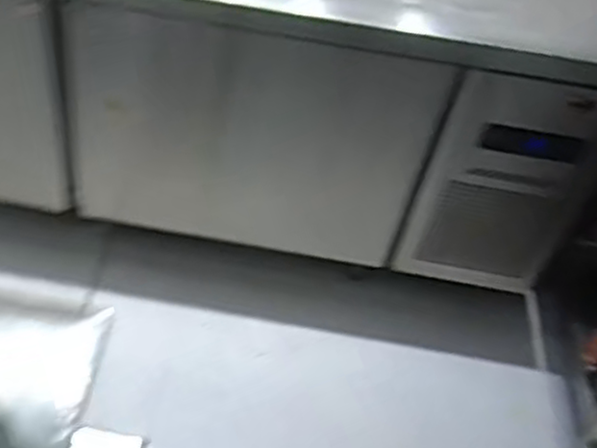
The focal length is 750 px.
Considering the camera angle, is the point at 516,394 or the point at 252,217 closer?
the point at 516,394

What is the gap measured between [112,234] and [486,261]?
923 mm

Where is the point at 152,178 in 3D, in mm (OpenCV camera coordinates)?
(-383, -119, 1907)

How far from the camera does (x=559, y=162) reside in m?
1.50

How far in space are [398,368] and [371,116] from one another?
1.875ft

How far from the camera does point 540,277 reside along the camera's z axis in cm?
183.6

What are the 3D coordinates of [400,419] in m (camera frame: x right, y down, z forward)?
(0.213, 0.420, 1.649)

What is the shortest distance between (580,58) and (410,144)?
412 millimetres

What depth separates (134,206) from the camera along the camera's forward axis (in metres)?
1.92

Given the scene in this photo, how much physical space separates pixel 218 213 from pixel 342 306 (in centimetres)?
39.4

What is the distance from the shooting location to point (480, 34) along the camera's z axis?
4.820 ft

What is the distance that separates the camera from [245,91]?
5.875 feet

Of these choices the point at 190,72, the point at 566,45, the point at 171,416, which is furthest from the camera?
the point at 190,72

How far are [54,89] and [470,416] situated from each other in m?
1.12

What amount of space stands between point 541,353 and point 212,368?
791mm

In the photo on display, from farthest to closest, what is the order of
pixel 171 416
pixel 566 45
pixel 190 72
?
pixel 190 72 → pixel 171 416 → pixel 566 45

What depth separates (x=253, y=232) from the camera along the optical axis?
6.251ft

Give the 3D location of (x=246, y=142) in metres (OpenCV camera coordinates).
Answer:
(-0.134, -0.202, 1.846)

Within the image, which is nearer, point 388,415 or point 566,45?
point 566,45

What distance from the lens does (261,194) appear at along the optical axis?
6.178 ft

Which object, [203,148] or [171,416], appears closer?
[171,416]

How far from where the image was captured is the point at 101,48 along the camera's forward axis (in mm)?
1761

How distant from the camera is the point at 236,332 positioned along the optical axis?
1.75 metres
